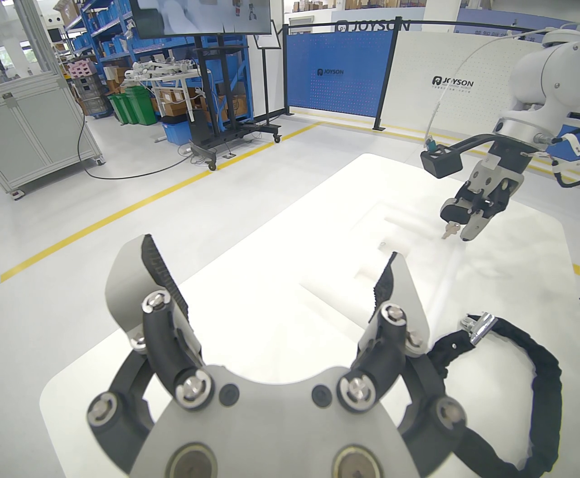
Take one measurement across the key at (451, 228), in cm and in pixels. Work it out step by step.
Physical size ≈ 3.8 cm
Endpoints: (442, 238), (457, 223)
Apparent size = √((457 - 442)² + (238 - 223)²) = 21 px
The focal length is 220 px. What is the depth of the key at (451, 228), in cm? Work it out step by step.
Distance from the camera = focal length · physical size / apparent size = 220 · 3.8 / 21 = 39.8 cm
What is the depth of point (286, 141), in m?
2.675
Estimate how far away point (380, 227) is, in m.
0.445
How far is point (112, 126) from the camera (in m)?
3.634
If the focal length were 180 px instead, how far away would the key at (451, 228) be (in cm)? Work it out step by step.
Distance from the camera = focal length · physical size / apparent size = 180 · 3.8 / 21 = 32.6 cm
